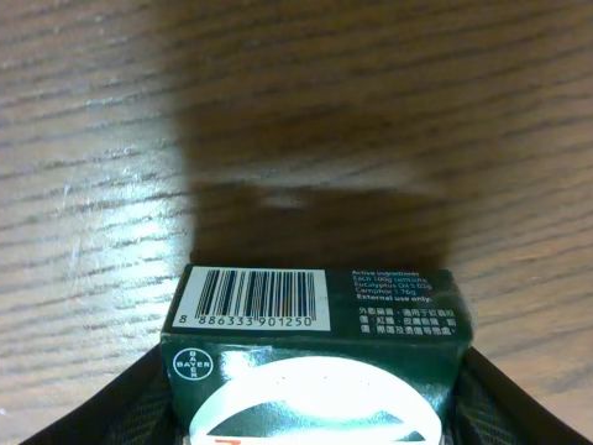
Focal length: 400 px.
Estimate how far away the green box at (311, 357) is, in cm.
7.5
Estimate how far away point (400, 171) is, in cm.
8.7
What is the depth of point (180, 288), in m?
0.082
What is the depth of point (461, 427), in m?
0.061
